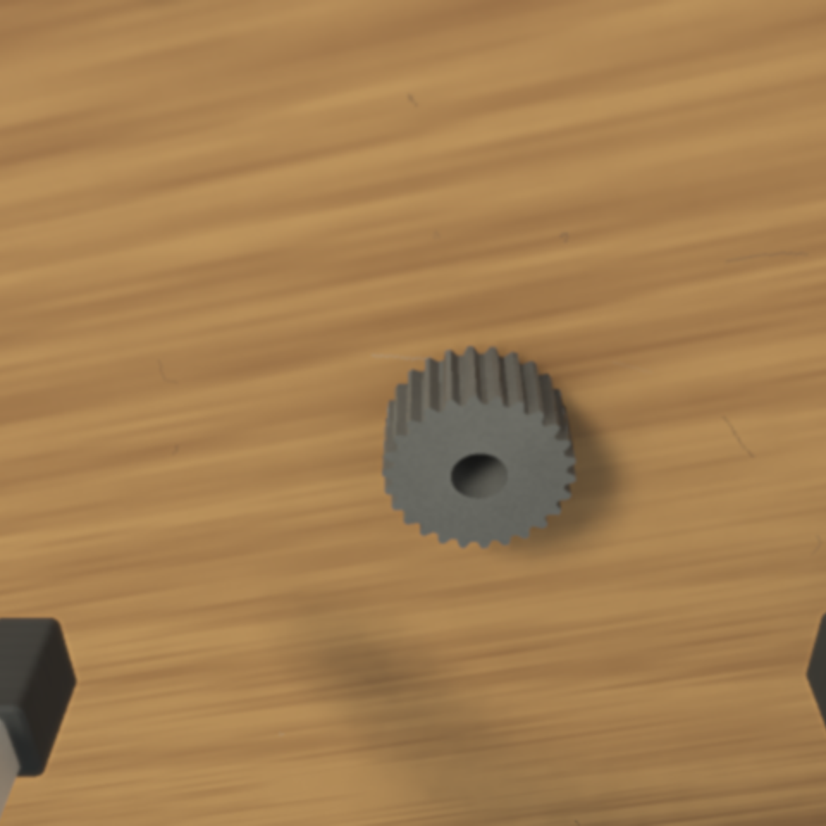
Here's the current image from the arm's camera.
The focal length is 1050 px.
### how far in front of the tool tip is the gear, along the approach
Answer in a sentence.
Projected onto the approach axis, the distance from the fingertips to the gear comes to 31 mm.

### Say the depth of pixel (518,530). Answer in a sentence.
The range from the camera to pixel (518,530) is 166 mm.

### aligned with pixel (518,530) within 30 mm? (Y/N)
Y

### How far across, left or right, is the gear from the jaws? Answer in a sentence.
The lateral shift required before the jaws line up with the gear is 5 mm right.

